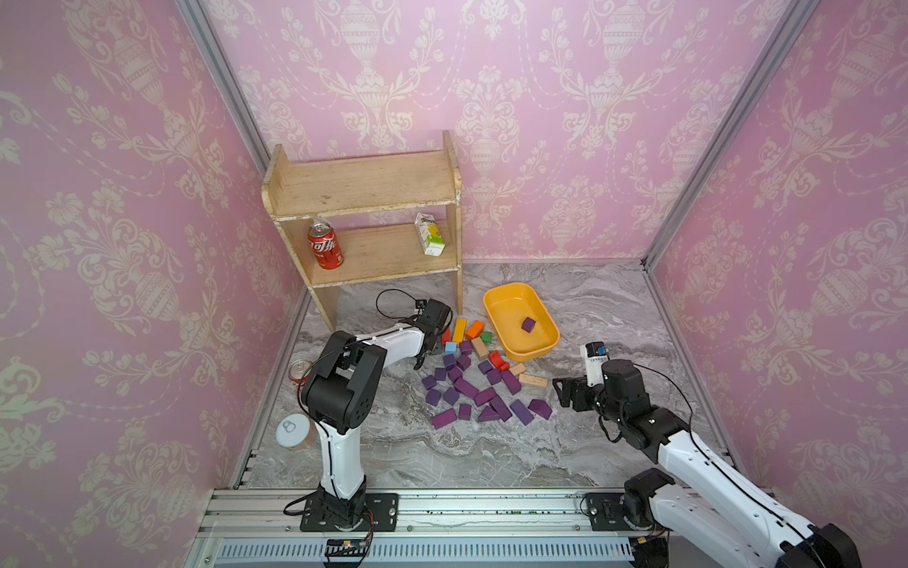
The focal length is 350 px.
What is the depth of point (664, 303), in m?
1.175
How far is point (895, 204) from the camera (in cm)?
56.2
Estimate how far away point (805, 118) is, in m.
0.709
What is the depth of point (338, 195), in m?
0.760
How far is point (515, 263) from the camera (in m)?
1.227
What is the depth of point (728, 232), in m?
0.914
